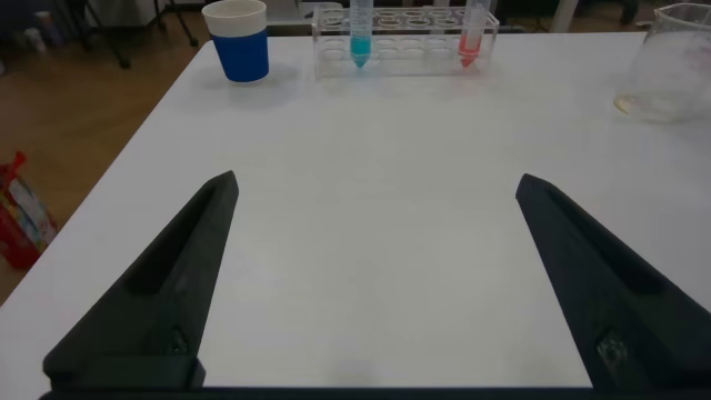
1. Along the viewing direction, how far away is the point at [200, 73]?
0.510 m
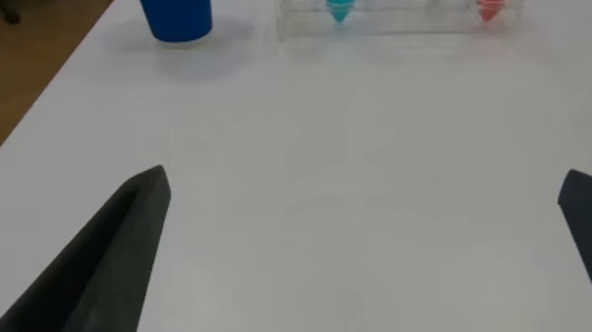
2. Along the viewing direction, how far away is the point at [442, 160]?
0.352 m
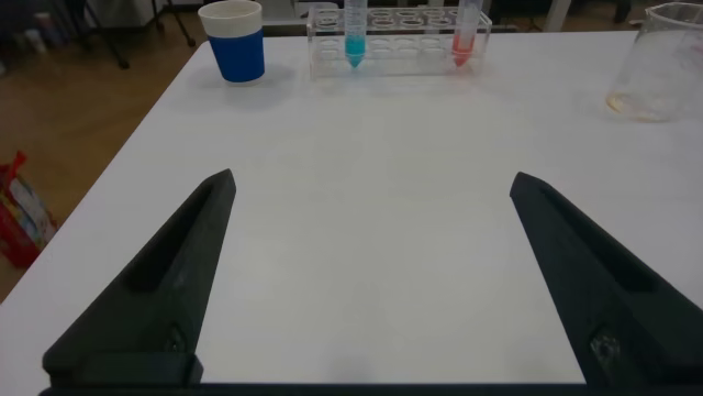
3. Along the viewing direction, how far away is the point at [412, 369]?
0.216 m
